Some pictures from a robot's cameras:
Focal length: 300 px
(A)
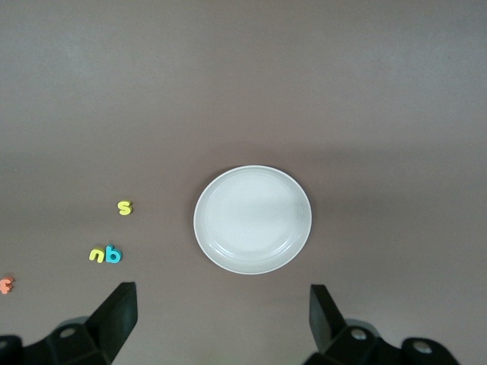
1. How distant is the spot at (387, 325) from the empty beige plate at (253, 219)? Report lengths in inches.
roughly 14.3 inches
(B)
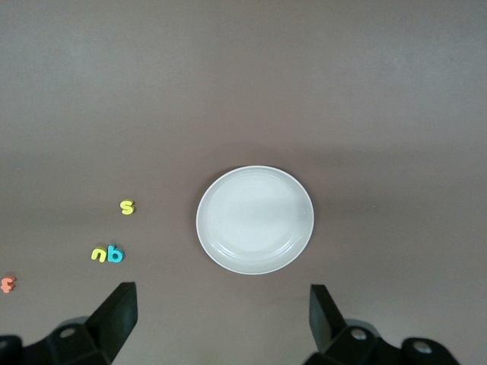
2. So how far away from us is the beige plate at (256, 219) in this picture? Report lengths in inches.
roughly 20.2 inches
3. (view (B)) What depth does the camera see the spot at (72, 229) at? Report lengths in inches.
roughly 19.9 inches
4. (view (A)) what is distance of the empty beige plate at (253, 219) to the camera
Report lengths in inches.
roughly 20.2 inches
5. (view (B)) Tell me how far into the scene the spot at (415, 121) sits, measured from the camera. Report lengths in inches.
roughly 19.0 inches
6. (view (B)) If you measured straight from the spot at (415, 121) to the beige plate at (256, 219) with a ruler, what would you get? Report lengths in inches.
roughly 12.3 inches
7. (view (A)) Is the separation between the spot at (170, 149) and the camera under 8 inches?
no
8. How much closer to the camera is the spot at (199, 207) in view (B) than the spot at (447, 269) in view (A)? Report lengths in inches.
3.2 inches
